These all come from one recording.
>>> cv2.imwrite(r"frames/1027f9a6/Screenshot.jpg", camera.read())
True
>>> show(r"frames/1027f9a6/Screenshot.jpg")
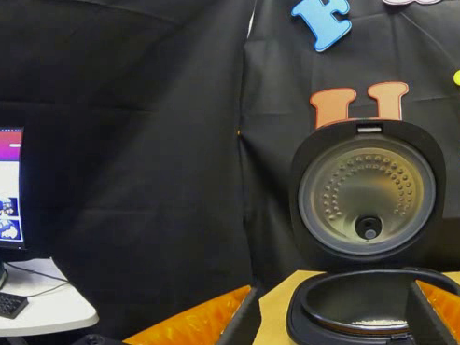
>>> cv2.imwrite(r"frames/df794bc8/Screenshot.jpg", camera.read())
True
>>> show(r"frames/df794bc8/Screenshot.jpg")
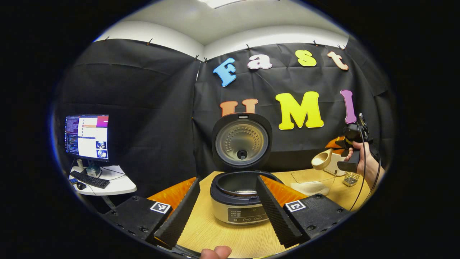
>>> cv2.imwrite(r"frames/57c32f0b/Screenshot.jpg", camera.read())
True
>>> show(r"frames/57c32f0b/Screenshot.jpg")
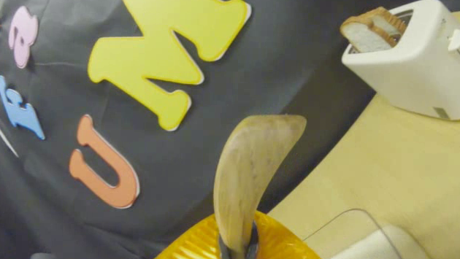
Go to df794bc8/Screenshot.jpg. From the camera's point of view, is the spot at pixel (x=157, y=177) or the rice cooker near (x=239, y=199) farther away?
The more distant is the spot at pixel (x=157, y=177).

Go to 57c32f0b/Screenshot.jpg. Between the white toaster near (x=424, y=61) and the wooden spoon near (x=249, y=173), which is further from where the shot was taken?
The white toaster lies farther out.

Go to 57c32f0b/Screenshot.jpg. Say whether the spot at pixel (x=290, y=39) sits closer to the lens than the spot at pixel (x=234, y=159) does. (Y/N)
N

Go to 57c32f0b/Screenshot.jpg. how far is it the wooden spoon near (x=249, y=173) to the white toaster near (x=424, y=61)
Best guess: 290 mm.

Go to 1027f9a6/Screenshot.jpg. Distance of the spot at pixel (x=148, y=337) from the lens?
Somewhere near 99 mm.

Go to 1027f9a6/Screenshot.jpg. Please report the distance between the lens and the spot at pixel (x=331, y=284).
About 359 mm from the camera.

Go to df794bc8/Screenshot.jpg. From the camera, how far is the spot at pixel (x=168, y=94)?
I'd estimate 841 mm.

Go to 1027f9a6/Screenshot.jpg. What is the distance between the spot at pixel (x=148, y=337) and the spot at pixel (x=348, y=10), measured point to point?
Best guess: 1107 mm.

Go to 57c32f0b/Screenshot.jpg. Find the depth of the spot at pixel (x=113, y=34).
Roughly 482 mm from the viewpoint.

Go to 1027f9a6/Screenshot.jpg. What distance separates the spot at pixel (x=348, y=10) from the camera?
Estimated at 832 mm.

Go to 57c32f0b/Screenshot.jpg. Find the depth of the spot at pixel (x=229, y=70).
It's 483 mm away.

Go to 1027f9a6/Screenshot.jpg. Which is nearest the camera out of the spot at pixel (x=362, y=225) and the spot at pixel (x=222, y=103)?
The spot at pixel (x=362, y=225) is nearer the lens.

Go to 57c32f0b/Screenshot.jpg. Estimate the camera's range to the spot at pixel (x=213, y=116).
It's 537 mm away.

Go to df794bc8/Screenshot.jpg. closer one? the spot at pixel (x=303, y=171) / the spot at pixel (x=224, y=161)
Closer: the spot at pixel (x=224, y=161)

